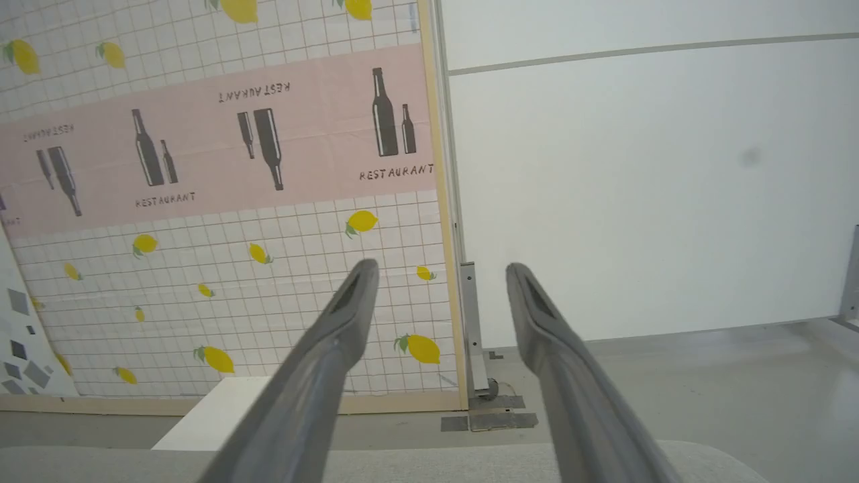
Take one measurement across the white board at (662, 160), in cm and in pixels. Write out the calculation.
Physical size: about 80.8 cm
Opposite edges: (653, 54), (677, 332)
Apparent size = sqrt((677 - 653)^2 + (332 - 54)^2) = 279 px
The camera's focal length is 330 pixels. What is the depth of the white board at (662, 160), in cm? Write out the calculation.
Distance from the camera = focal length * physical size / apparent size = 330 * 80.8 / 279 = 95.6 cm
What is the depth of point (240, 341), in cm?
91.7
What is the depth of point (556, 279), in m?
1.003
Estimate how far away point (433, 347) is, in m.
0.874
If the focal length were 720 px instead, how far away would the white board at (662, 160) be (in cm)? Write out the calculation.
Distance from the camera = focal length * physical size / apparent size = 720 * 80.8 / 279 = 208.5 cm
